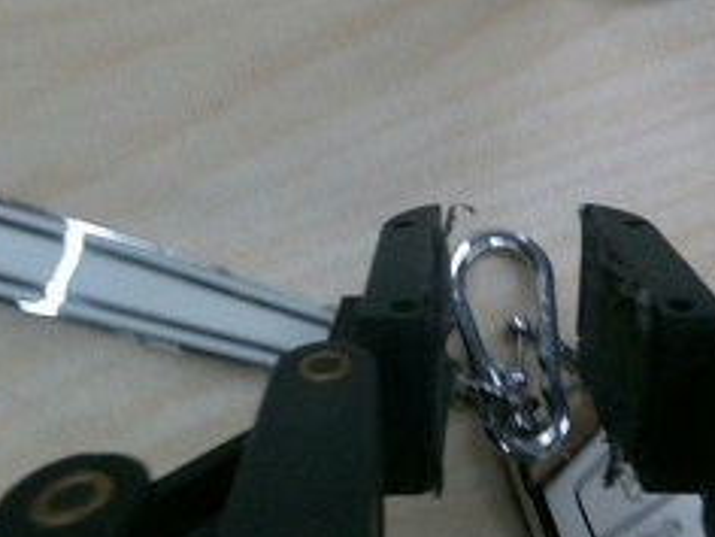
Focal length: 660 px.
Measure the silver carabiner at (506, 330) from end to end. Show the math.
Actual size ~ 4.6 cm
Opposite edges: (495, 230), (522, 459)
Size in pixels = sqrt((522 - 495)**2 + (459 - 230)**2) = 231 px
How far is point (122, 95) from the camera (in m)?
0.141
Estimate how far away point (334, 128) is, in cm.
14.5
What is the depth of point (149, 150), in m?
0.138
